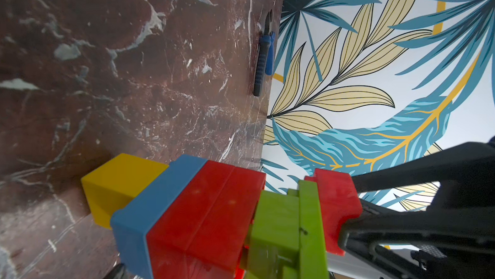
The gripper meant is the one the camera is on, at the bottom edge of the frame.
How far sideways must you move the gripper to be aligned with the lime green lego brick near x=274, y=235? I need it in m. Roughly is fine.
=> right by 0.02 m
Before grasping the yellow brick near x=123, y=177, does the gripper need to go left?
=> yes
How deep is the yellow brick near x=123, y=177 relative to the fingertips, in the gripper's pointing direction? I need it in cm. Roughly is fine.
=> 4 cm
